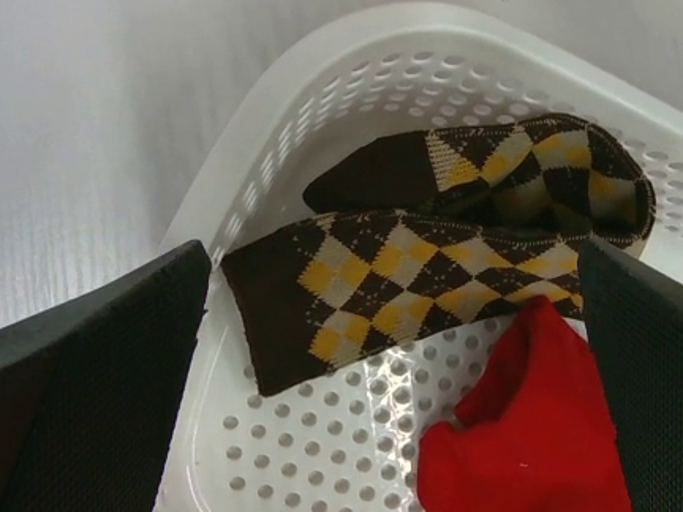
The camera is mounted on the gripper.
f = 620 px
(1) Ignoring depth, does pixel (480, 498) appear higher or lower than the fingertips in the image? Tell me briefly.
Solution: Pixel (480, 498) is lower in the image.
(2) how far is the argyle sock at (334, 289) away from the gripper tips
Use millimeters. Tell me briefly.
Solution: Distance is 98 mm.
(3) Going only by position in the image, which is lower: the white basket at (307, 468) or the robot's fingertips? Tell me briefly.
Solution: In the image, the white basket at (307, 468) appears lower than the robot's fingertips.
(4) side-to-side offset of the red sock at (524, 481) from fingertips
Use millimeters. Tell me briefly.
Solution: Looks like 54 mm right.
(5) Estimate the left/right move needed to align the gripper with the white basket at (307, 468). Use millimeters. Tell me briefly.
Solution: I'd say 34 mm left.
